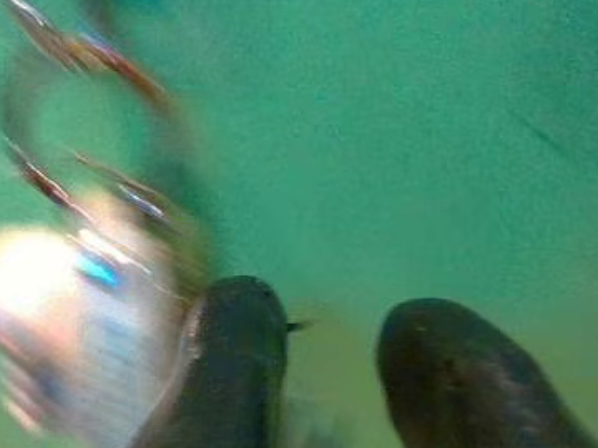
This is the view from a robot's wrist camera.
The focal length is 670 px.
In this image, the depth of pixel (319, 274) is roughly 114 mm.
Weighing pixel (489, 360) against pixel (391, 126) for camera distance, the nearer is pixel (489, 360).
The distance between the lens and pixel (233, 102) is 108 mm.
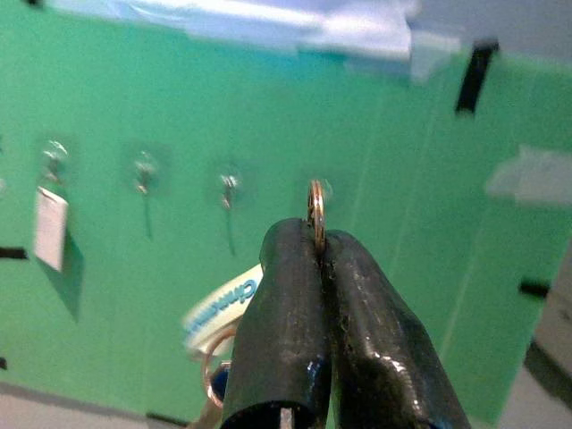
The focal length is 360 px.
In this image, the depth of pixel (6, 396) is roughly 444 mm.
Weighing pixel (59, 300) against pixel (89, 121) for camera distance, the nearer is pixel (89, 121).
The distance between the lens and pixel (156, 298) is 384 mm.
